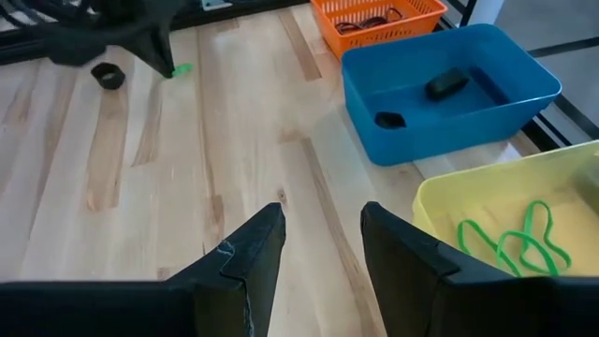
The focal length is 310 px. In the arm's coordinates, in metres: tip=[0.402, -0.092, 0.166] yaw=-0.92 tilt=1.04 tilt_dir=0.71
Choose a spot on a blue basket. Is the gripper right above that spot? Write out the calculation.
Blue basket: at (393, 141)
Where the gripper would land: (330, 321)
Gap right in the picture ≈ 0.067 m
Gap up in the picture ≈ 0.140 m
Picture right, in the arm's axes = (cos(yaw), sin(yaw)) = (cos(-0.92), sin(-0.92)) = (0.606, -0.796)
Picture up, in the arm's axes = (-sin(yaw), cos(yaw)) = (0.796, 0.606)
Move = gap right * picture right + gap up * picture up = 0.067 * (0.606, -0.796) + 0.140 * (0.796, 0.606) = (0.152, 0.032) m
Target = tip + move = (0.402, -0.092) + (0.152, 0.032) = (0.554, -0.060) m
Length of the move = sqrt(0.152^2 + 0.032^2) = 0.155 m
Lined up (within 0.02 m)? 0.155 >= 0.02, so no
